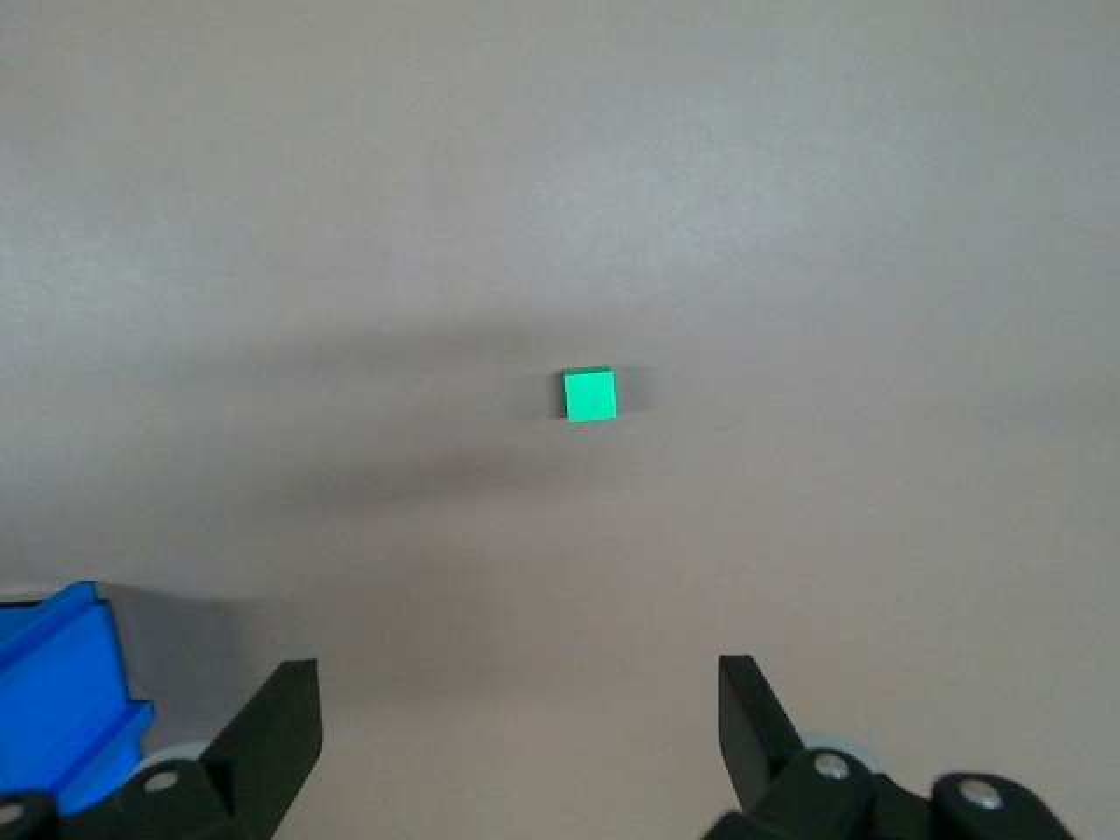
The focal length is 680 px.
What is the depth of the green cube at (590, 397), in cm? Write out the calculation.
Real span ≈ 4.0 cm
Opposite edges: (588, 367), (593, 421)
Span in the image = √((593 − 588)² + (421 − 367)²) = 54 px
Depth = focal length × real span / span in the image = 680 × 4.0 / 54 = 50.4 cm
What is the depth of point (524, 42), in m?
0.465
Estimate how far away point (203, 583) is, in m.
0.565
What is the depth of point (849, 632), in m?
0.567
